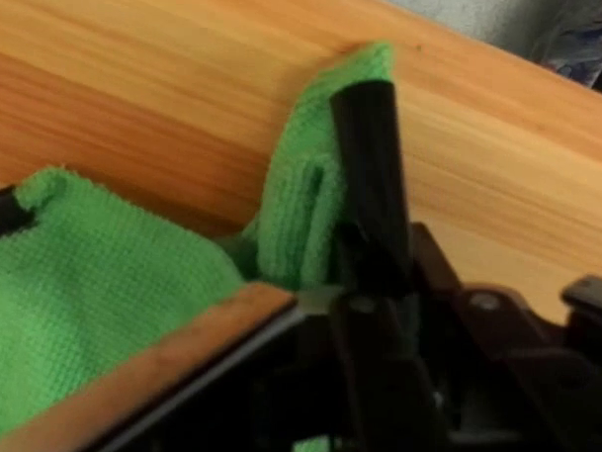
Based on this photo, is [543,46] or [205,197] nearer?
[205,197]

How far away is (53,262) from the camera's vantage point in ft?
0.618

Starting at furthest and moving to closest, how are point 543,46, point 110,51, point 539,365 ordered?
point 543,46 → point 110,51 → point 539,365

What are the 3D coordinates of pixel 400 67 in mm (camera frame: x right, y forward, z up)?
(26, 190, 42)

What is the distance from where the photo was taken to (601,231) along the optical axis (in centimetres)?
21.1

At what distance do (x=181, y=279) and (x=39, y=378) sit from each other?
4.3 centimetres

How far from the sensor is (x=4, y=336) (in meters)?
0.186

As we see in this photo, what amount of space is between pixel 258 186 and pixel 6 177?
67mm

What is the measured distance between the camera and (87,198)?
0.189m

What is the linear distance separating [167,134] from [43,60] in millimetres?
35

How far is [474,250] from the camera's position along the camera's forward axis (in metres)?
0.211

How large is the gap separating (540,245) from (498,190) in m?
0.022

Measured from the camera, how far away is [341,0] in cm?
18.2

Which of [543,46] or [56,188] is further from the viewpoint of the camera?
[543,46]

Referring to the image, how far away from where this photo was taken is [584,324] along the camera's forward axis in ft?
0.410

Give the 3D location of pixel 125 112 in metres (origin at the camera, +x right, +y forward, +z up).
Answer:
(-0.045, 0.183, 0.029)

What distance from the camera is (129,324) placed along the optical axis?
0.185 m

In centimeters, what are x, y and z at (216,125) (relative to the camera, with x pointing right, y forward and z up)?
(-2.2, 18.8, 2.6)

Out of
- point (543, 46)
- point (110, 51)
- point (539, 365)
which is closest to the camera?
point (539, 365)

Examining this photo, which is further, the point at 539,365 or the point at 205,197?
the point at 205,197

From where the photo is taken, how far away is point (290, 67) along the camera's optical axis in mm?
185

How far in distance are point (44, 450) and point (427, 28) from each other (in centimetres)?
14.2

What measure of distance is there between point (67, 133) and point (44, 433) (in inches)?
4.25
